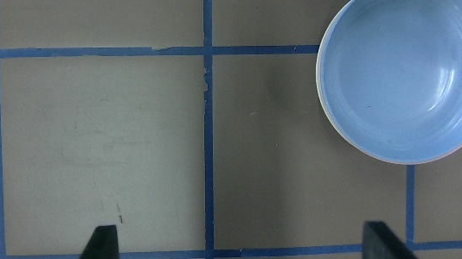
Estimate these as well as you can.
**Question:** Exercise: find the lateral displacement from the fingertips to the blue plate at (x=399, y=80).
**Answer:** Right by 21.0 cm.

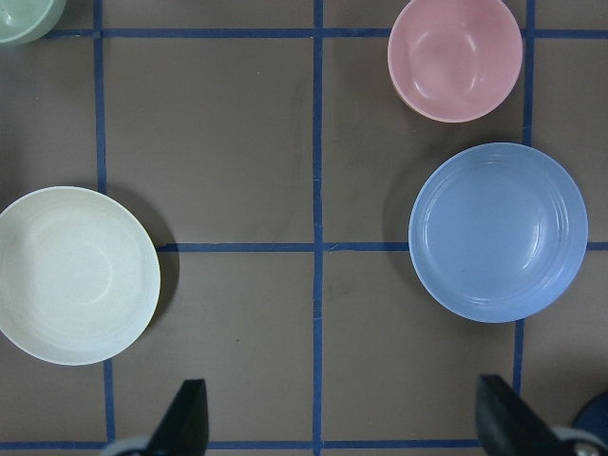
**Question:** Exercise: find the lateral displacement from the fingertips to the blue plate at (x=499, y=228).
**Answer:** Right by 20.9 cm.

